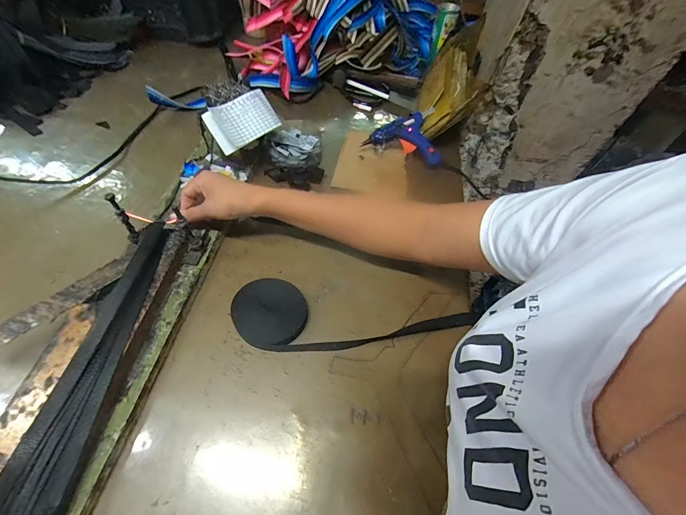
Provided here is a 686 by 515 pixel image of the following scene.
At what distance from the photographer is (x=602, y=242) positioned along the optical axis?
211 mm

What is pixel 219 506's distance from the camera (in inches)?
11.34

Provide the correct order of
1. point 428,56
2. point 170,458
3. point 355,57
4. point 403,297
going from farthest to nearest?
point 428,56
point 355,57
point 403,297
point 170,458

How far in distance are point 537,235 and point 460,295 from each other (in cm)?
18.9

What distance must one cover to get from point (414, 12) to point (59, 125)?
839mm

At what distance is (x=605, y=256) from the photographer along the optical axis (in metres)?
0.21

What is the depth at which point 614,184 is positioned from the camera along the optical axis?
0.732ft

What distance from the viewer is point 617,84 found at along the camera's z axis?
0.46 m

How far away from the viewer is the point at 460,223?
0.34 metres

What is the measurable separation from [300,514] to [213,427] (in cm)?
11.6

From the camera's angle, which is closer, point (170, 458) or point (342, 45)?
point (170, 458)

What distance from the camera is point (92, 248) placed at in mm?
438

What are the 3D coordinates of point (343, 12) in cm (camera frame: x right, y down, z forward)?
(0.2, -55.5, 72.3)

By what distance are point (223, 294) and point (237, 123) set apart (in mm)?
251

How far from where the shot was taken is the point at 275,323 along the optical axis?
0.39m

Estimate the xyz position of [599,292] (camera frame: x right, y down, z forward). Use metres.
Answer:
(0.162, 0.022, 0.202)

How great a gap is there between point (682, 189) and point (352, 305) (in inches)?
12.42

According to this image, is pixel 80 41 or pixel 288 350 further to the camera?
pixel 80 41

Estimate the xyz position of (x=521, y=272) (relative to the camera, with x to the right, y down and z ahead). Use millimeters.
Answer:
(158, 13, 283)

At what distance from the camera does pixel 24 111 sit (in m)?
0.60

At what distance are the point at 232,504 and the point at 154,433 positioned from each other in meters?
0.10

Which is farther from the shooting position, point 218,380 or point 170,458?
point 218,380

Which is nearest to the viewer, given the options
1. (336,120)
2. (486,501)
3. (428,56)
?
(486,501)
